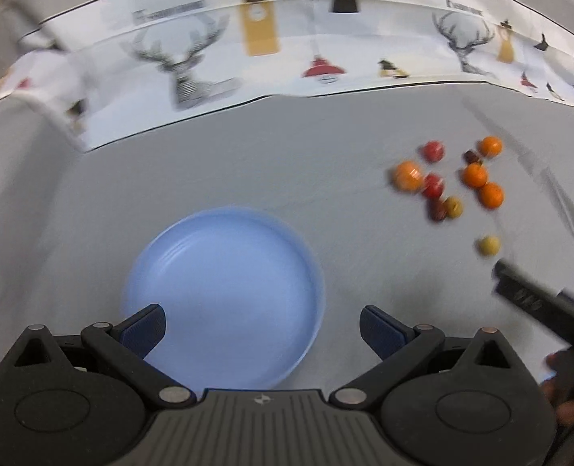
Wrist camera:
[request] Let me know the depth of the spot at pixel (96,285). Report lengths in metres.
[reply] 0.302
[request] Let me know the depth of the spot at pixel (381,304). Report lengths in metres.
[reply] 0.300
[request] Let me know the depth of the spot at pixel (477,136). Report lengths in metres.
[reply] 0.425
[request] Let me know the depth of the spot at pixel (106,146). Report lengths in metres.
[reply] 0.418
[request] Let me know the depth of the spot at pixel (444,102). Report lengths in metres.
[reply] 0.461
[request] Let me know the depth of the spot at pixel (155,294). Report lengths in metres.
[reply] 0.295
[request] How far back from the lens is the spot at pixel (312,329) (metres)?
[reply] 0.273
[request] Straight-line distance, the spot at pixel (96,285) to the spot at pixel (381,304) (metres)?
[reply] 0.328
